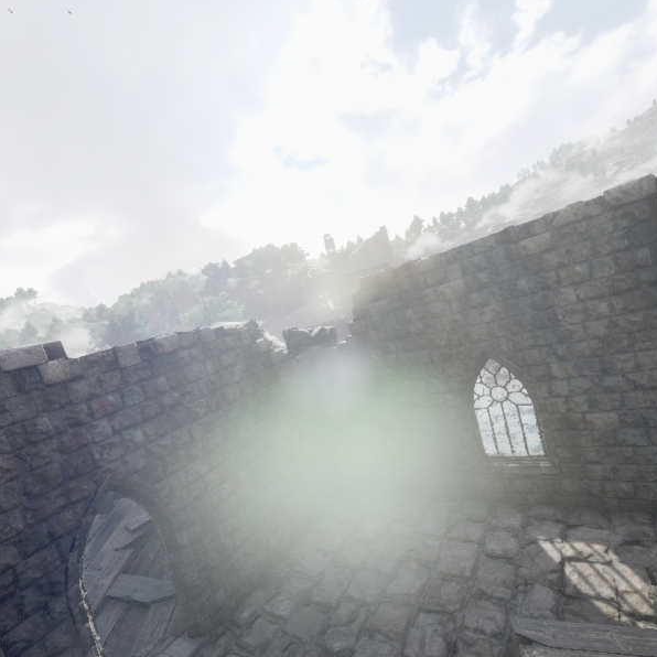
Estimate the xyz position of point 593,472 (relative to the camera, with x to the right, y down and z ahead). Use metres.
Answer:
(6.14, 3.34, 8.04)

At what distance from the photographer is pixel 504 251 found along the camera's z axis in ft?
26.6

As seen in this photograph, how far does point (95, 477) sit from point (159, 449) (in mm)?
1216

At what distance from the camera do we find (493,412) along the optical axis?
88.2ft

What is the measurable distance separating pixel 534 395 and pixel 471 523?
12.0ft

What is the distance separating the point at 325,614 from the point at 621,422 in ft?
24.9

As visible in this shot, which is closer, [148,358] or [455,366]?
[148,358]

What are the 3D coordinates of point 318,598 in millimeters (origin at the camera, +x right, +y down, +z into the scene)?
(-231, 6096, 7918)

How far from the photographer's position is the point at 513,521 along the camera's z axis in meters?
8.57

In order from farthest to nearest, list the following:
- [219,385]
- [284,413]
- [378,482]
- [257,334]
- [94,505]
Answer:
[257,334] → [378,482] → [284,413] → [219,385] → [94,505]

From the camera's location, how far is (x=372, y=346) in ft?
35.1

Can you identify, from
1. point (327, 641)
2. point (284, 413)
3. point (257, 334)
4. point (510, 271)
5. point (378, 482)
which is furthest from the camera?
point (257, 334)

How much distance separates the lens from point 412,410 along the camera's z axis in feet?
33.8

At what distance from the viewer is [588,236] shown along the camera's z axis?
7191mm

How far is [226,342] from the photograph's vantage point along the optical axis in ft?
31.0

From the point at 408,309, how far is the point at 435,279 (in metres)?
1.13

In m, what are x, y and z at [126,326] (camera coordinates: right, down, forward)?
(-39.19, -0.21, 69.09)

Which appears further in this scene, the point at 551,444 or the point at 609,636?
the point at 551,444

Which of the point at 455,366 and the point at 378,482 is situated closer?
the point at 455,366

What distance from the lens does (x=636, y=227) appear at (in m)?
6.74

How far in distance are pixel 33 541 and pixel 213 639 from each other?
14.4 feet

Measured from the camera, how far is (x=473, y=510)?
30.8 ft

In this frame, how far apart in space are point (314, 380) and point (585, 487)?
7737 mm
